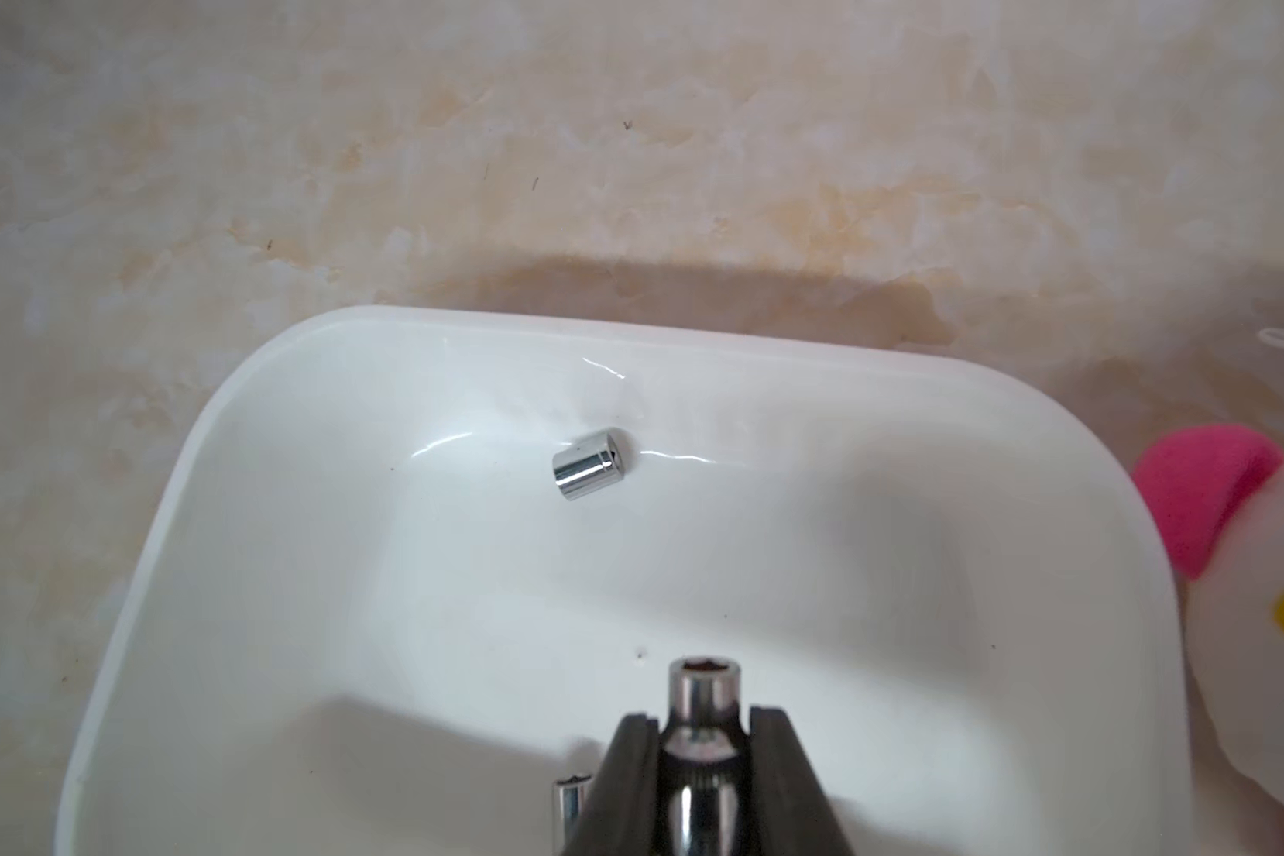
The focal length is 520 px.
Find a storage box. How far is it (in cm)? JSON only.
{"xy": [674, 338], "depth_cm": 13.5}
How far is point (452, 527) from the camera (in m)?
0.20
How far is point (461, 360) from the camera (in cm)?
16.2
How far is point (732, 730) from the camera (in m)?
0.09
